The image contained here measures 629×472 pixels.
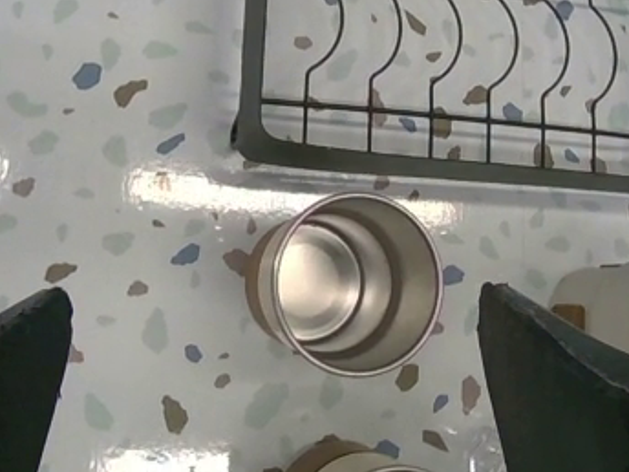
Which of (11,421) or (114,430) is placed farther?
(114,430)

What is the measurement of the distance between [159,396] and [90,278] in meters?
0.07

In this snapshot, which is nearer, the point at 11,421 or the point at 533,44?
the point at 11,421

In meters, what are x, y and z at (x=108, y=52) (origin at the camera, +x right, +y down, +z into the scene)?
(-0.106, -0.094, 0.359)

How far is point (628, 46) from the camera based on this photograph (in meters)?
0.45

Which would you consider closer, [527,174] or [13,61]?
[13,61]

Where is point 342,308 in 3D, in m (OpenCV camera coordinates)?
(0.015, 0.038, 0.387)

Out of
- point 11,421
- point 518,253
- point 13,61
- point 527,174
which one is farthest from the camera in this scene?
point 518,253

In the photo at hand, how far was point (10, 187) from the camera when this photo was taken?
0.34 meters

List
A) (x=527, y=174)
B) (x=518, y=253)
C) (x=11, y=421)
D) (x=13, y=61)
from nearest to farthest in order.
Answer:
(x=11, y=421)
(x=13, y=61)
(x=527, y=174)
(x=518, y=253)

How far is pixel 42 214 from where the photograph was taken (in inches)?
13.63

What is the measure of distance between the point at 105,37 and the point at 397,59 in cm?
16.3

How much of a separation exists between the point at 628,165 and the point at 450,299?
152 millimetres

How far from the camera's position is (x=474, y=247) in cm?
41.4

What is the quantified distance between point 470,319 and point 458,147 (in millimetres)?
99

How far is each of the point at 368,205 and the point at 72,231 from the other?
0.15 m

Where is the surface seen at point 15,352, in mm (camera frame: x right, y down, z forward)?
(-50, 19, 121)

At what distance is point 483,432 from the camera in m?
0.41

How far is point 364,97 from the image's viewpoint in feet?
1.31

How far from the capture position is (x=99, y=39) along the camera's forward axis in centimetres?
35.8

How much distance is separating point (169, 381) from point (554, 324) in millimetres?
273

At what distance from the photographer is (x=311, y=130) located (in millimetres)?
389

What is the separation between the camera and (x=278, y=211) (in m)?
0.38
